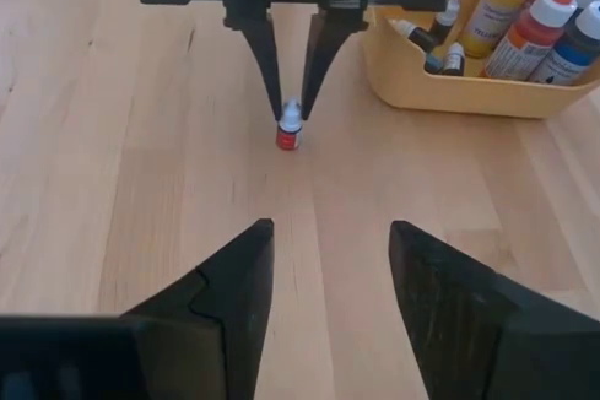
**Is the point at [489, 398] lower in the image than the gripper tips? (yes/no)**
yes

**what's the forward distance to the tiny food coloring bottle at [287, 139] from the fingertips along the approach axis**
0.193 metres

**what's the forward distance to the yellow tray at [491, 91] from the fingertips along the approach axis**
0.214 metres

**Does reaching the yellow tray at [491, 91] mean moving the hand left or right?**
right

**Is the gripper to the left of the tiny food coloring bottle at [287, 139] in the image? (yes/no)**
no

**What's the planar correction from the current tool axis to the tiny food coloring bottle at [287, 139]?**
0.015 metres to the left and 0.020 metres down

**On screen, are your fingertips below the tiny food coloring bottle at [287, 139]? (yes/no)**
yes

